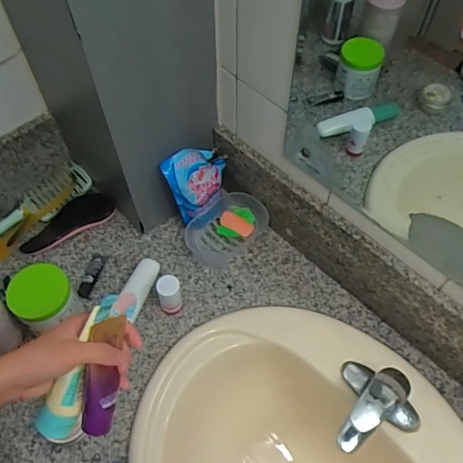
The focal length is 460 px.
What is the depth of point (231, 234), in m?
0.80
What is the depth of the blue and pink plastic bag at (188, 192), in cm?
78.2
